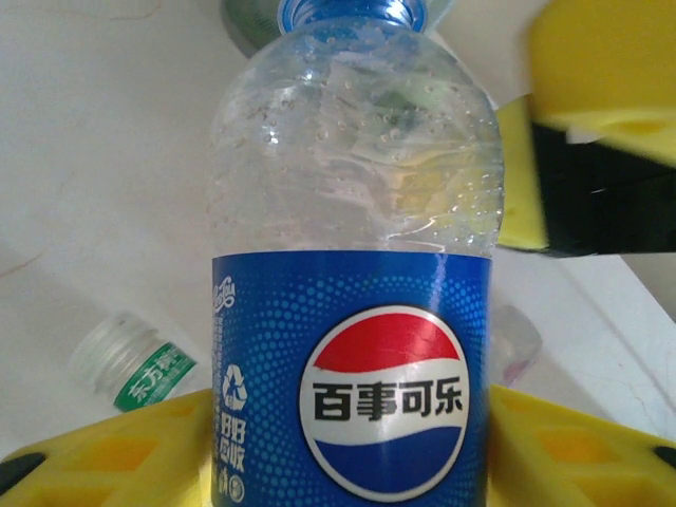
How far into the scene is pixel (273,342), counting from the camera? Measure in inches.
Around 2.4 in.
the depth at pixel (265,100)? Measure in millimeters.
Around 69 mm.
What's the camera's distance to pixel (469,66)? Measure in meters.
Around 0.715 m.
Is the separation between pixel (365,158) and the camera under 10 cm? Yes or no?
Yes.
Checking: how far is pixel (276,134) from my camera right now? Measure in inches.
Around 2.6 in.
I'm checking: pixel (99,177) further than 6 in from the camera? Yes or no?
Yes.
